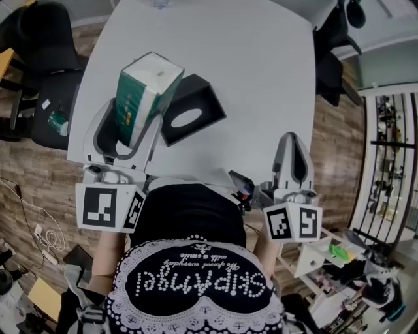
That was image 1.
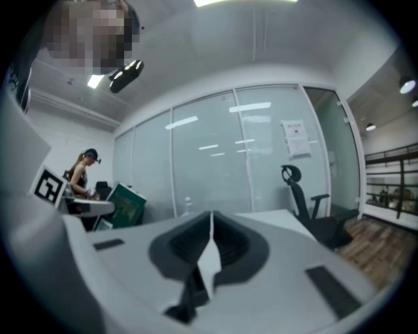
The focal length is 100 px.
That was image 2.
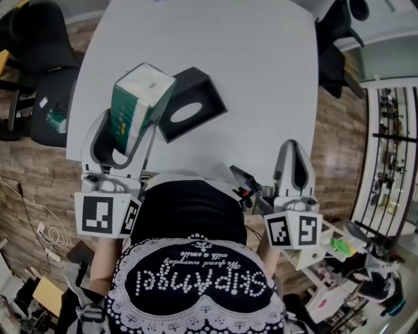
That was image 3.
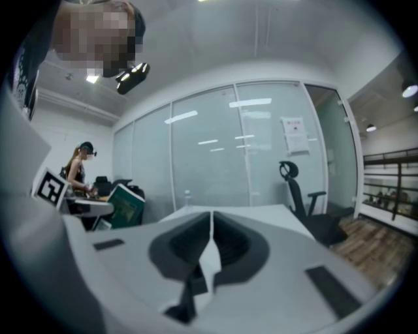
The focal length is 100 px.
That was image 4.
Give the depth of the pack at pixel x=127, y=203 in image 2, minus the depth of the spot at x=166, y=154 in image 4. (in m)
-1.28
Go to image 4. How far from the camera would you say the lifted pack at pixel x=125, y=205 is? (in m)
0.19
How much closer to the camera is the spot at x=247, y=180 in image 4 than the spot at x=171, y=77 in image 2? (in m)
0.53
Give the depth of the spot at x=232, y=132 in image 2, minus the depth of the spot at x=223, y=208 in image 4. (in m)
0.32
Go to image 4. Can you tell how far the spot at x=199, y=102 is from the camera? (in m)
1.36
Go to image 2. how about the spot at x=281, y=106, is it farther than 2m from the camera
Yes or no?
no
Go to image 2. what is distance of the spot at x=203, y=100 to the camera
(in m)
1.39
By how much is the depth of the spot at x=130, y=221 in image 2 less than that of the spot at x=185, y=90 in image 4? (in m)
1.28
